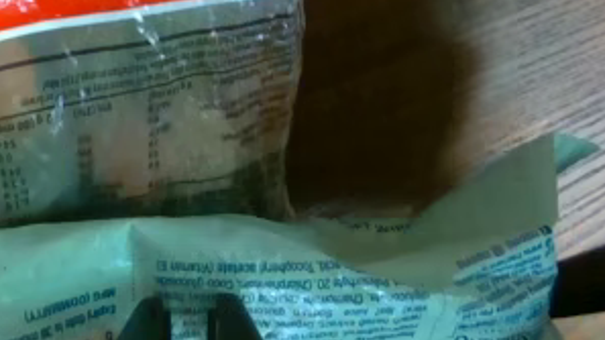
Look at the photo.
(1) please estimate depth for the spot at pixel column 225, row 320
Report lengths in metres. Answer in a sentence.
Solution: The camera sees the spot at pixel column 225, row 320 at a depth of 0.086 metres.
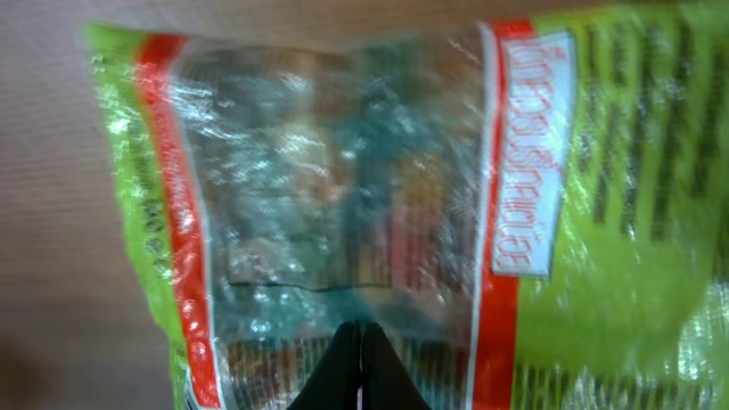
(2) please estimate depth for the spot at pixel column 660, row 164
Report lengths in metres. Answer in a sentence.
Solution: The camera sees the spot at pixel column 660, row 164 at a depth of 0.074 metres.
